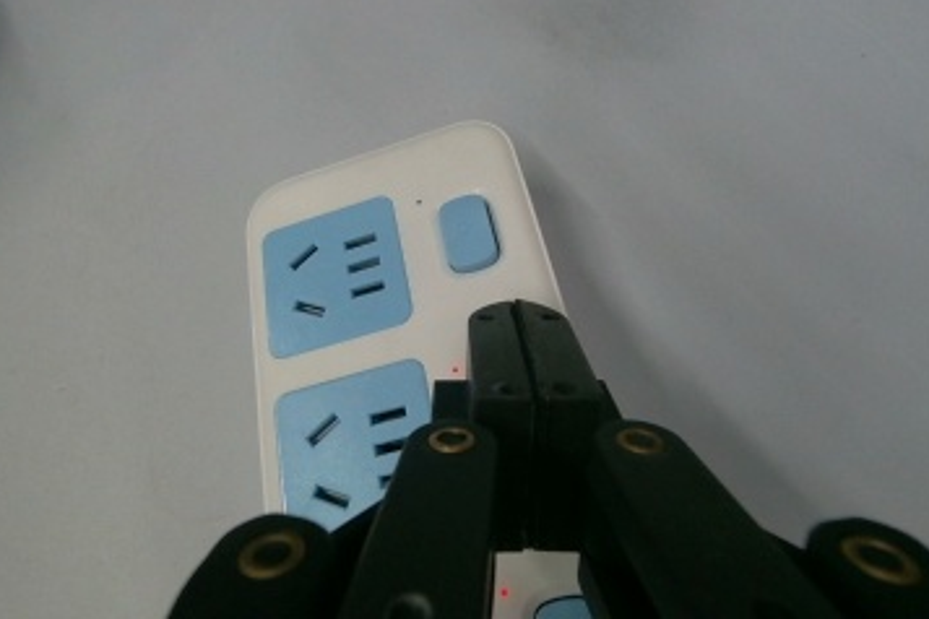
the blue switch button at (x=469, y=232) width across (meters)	0.01
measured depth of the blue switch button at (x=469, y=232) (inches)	5
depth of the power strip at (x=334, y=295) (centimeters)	13
